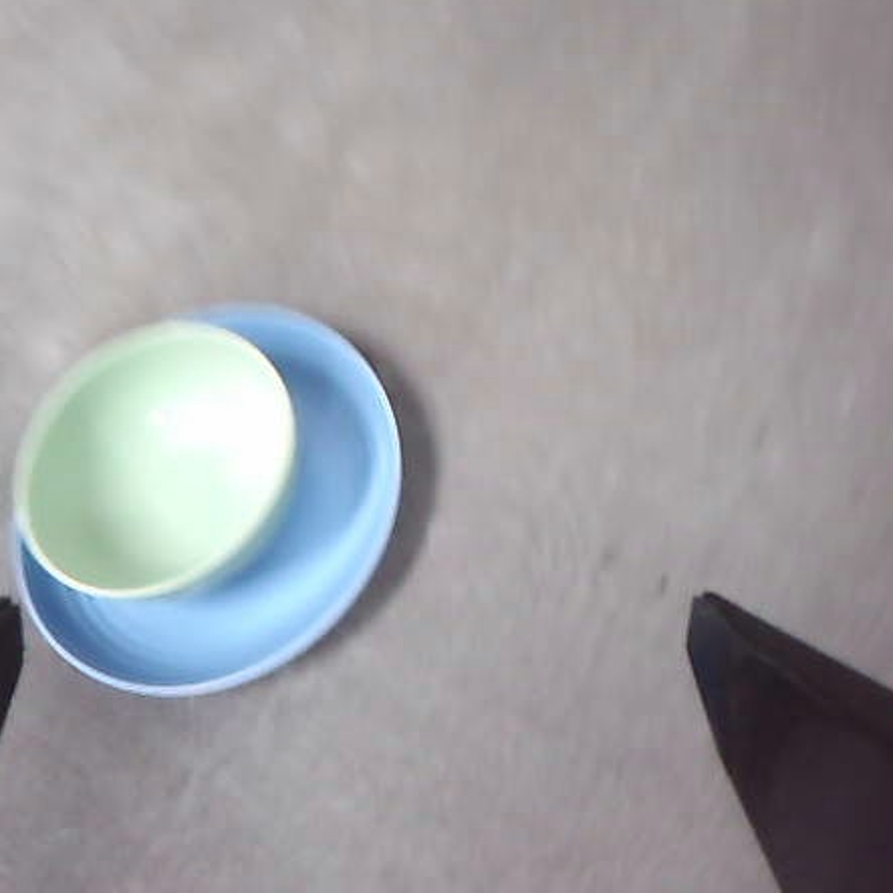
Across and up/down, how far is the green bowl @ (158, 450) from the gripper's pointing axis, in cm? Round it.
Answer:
left by 10 cm / down by 12 cm
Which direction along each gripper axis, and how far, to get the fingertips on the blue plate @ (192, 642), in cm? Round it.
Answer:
left by 8 cm / down by 19 cm / forward by 26 cm
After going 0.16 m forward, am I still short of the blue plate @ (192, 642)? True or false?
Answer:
true
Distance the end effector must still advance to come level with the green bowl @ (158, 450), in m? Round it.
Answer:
0.33 m
